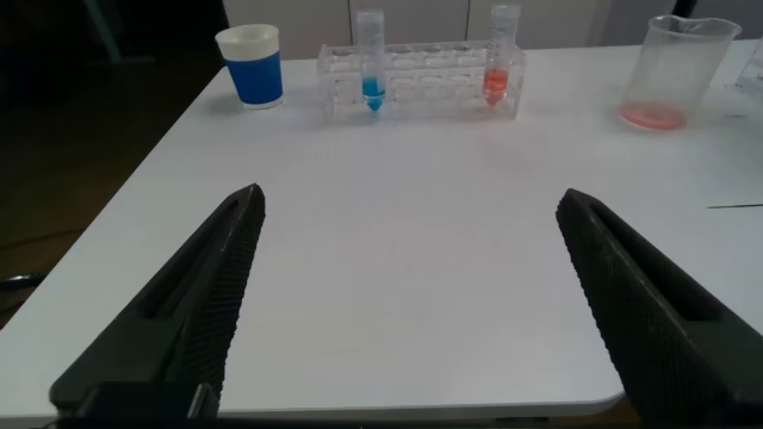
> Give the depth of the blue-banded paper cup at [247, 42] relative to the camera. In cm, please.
approx. 45.6 centimeters
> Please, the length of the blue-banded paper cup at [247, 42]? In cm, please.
approx. 10.5 centimeters
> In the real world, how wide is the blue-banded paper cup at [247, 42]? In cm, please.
approx. 6.2 centimeters
